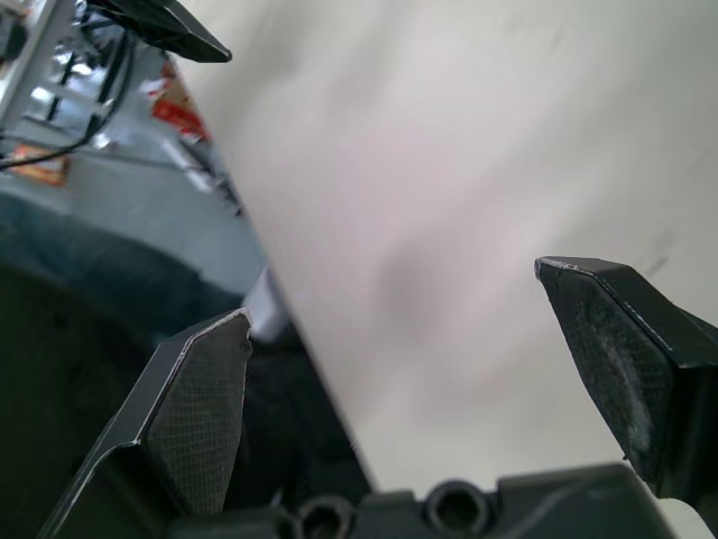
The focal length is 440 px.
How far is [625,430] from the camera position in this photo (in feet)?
0.238

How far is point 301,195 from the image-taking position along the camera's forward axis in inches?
8.41

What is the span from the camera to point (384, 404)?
0.523 feet

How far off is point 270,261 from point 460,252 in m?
0.094

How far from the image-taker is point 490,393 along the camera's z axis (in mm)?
138

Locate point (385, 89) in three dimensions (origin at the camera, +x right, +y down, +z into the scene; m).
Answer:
(0.012, -0.085, 0.207)

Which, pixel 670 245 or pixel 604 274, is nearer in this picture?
pixel 604 274

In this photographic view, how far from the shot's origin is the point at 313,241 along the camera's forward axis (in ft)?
0.658

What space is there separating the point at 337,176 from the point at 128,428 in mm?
160

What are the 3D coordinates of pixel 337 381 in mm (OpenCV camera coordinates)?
(-9, 45, 173)

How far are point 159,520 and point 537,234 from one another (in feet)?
0.433

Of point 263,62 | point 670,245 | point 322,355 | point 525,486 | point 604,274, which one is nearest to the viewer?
point 525,486

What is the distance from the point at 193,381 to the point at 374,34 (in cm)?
20.7

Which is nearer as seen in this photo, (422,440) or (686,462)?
(686,462)

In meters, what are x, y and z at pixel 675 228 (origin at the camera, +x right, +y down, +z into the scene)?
(0.093, -0.012, 0.128)

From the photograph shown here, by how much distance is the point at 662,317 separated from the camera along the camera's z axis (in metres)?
0.067

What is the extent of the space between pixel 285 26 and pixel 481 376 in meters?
0.234

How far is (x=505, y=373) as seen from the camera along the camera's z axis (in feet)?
0.449

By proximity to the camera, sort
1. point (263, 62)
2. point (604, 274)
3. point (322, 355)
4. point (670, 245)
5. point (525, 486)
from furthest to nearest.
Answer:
point (263, 62) → point (322, 355) → point (670, 245) → point (604, 274) → point (525, 486)

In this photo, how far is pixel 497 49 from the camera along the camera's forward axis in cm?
18.2

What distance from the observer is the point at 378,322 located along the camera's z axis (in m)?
0.171

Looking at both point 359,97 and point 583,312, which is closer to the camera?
point 583,312
